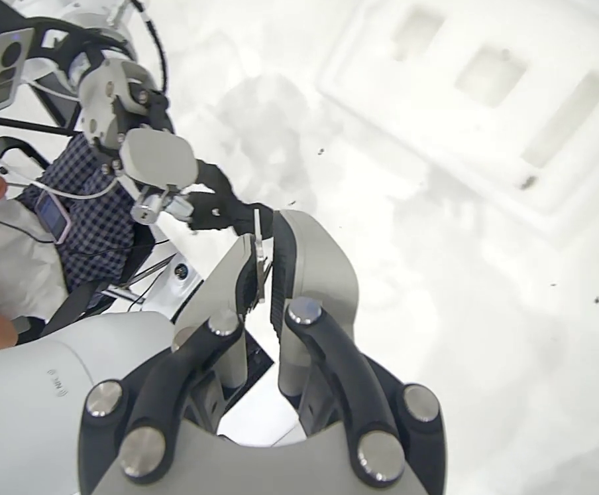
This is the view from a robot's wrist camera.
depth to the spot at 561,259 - 13.6 in
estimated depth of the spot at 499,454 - 15.5 in
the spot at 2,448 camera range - 11.2 in
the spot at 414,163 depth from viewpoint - 15.4 in
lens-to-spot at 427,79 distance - 13.6 in
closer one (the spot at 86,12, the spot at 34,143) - the spot at 86,12
